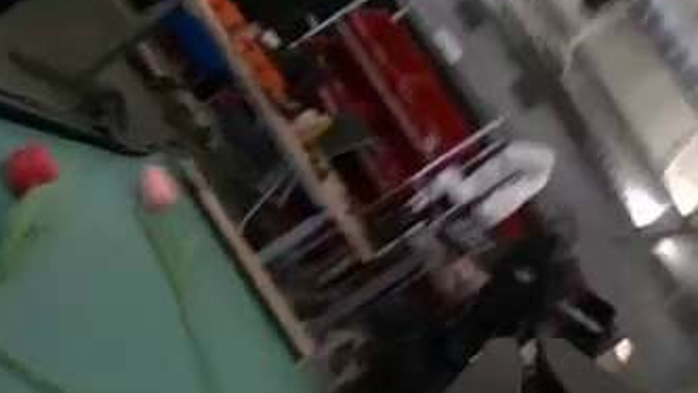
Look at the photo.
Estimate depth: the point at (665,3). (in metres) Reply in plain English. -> The photo places the point at (665,3) at a depth of 3.77 m.
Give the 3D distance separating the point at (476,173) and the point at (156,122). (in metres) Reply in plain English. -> The vector from the point at (476,173) to the point at (156,122) has a length of 2.20 m.
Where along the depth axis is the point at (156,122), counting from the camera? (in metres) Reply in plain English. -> The camera is separated from the point at (156,122) by 4.26 m.
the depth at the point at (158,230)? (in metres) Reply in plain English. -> In camera coordinates, the point at (158,230) has a depth of 0.72 m.
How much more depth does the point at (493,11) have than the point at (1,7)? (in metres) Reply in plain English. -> The distance from the camera to the point at (493,11) exceeds that to the point at (1,7) by 2.57 m.
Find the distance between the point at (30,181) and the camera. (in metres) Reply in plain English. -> The distance from the camera to the point at (30,181) is 0.54 m.
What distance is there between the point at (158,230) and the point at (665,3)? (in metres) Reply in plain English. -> The actual distance between the point at (158,230) and the point at (665,3) is close to 3.84 m.
